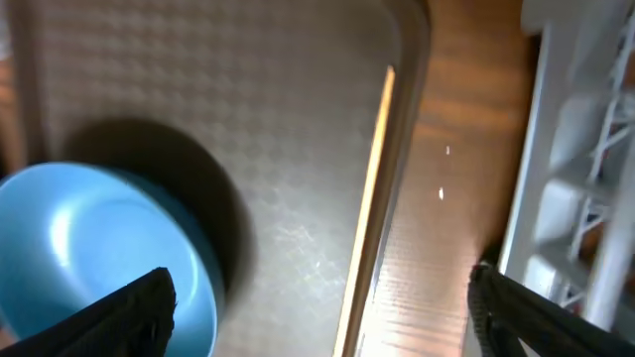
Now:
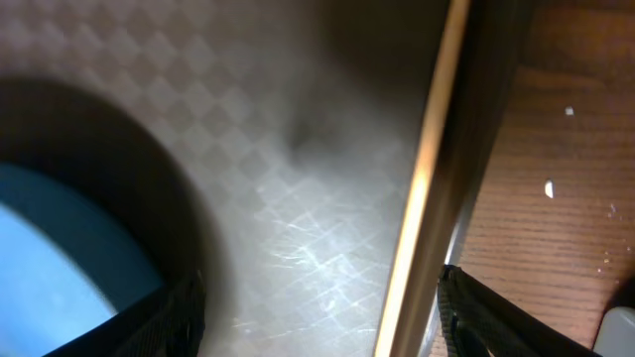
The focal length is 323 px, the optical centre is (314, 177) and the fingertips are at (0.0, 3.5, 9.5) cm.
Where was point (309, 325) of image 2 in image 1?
[303, 279]
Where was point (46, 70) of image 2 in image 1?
[152, 117]
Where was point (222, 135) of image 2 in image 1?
[255, 159]
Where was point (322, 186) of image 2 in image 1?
[313, 190]
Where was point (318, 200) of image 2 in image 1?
[311, 198]
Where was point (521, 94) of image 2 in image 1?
[419, 140]
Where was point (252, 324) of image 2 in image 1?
[267, 278]
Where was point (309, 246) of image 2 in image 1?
[305, 226]
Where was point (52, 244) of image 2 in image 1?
[162, 214]
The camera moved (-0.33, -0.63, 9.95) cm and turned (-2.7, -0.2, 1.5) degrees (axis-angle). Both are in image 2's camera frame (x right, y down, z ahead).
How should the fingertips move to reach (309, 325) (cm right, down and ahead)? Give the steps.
In image 1: (303, 279)
Lens distortion: small
Without the rotation = (303, 279) rotated by (2.7, 0.2, -1.5) degrees = (307, 263)
Disparity in y = 263 - 325 = -62 px
Pixels from centre = 263 - 177 = 86 px
Depth = (focal length * move down - pixels from centre * move ahead) / disparity = (323 * (-0.63) - 86 * 9.95) / (-62) = (-203.49 - 855.7) / (-62) = -1059.19 / (-62) = 17.1 cm
Right of the camera = (x - centre x) * depth / focal length = (309 - 314) * 17.1 / 323 = -0.3 cm
Down from the camera = (y - centre y) * depth / focal length = (325 - 177) * 17.1 / 323 = 7.8 cm
From the fingertips = (right, down, depth) - fingertips = (-0.3, 7.8, 17.1) - (0.0, 3.5, 9.5) = (-0.3, 4.3, 7.6) cm
Would closing now pinch that exact spot? no
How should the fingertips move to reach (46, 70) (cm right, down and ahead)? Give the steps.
In image 1: (152, 117)
Lens distortion: small
Without the rotation = (152, 117) rotated by (2.7, 0.2, -1.5) degrees = (150, 106)
Disparity in x = 150 - 46 = 104 px
Pixels from centre = 150 - 314 = -164 px
Depth = (focal length * move right - pixels from centre * move ahead) / disparity = (323 * (-0.33) - (-164) * 9.95) / 104 = (-106.59 - (-1631.8)) / 104 = 1525.21 / 104 = 14.7 cm
Right of the camera ≈ -12.4 cm
Down from the camera ≈ -4.9 cm
From the fingertips = (right, down, depth) - fingertips = (-12.4, -4.9, 14.7) - (0.0, 3.5, 9.5) = (-12.4, -8.4, 5.2) cm
Would closing now pinch that exact spot? no
